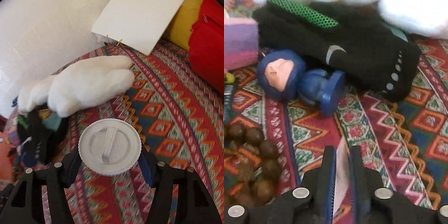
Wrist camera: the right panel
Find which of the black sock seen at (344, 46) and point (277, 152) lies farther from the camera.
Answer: The black sock seen at (344, 46)
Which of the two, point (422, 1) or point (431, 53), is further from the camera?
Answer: Point (431, 53)
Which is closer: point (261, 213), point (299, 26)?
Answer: Point (261, 213)
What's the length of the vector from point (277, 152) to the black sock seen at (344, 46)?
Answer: 134 mm
